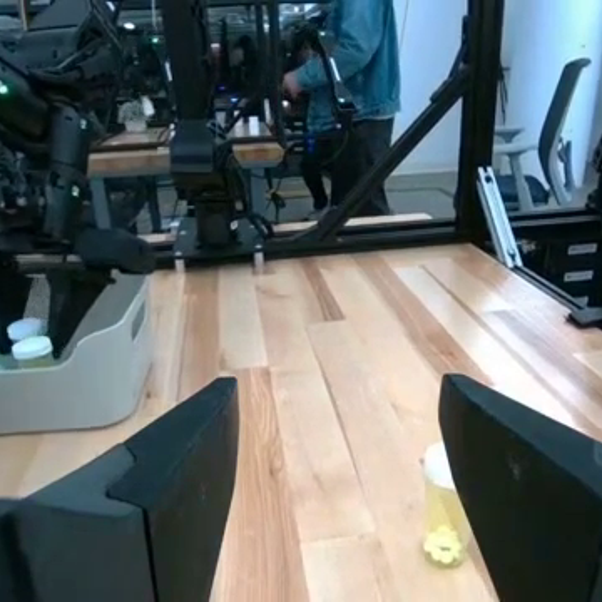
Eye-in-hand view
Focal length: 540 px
**My fingers vs the white ribbed cap at (25,328): how far apart, left to right? Answer in a sentence.**
To line the gripper up with the white ribbed cap at (25,328), it needs to move 222 mm left.

**How much more must the gripper move forward for its fingers to be level with the white ribbed cap at (25,328)? Answer in a sentence.**
Looking down the gripper's axis, the fingertips are behind the white ribbed cap at (25,328) by 294 mm.

